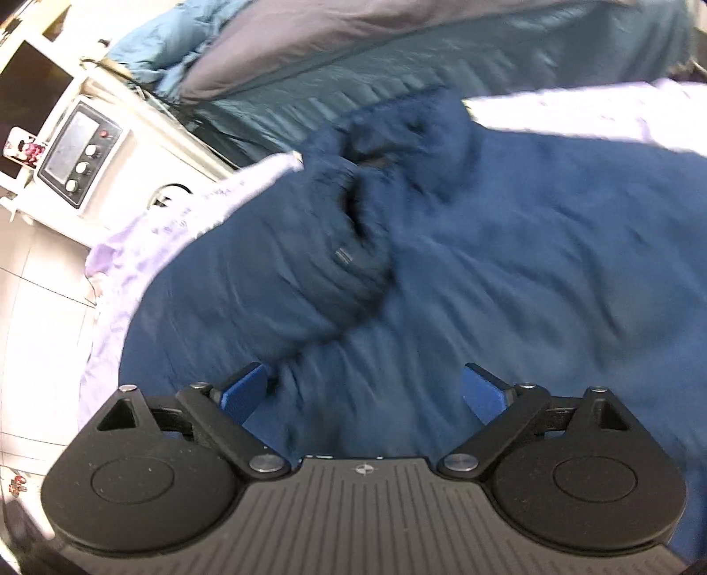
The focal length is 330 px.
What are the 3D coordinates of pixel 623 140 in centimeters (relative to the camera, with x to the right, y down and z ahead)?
(20.2, -12.0, 17.5)

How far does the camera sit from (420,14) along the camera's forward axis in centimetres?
46.5

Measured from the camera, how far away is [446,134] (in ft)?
0.775

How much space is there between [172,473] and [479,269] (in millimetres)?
192

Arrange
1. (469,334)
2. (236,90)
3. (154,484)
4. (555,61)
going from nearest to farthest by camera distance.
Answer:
(154,484)
(469,334)
(555,61)
(236,90)

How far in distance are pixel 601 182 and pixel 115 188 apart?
0.817m

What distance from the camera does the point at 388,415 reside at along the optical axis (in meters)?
0.189

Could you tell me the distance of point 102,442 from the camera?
0.050m

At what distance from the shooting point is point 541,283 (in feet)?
0.588

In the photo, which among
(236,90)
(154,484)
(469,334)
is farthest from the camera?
(236,90)

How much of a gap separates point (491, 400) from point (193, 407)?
9.2 centimetres

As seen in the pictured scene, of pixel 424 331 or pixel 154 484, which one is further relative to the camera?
pixel 424 331

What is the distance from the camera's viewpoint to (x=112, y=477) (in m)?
0.042

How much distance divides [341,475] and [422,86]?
823 millimetres

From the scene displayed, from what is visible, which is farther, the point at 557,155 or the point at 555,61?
the point at 555,61

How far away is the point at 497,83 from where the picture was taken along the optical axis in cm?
57.2

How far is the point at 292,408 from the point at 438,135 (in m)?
0.234

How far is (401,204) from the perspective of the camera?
0.265 meters

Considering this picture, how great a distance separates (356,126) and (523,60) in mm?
485

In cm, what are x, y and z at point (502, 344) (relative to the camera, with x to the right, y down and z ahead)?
(8.0, 2.8, 17.9)

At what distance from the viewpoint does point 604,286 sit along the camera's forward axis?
0.527 feet

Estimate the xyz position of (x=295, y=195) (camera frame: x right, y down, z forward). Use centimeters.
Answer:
(-5.0, -7.3, 23.2)
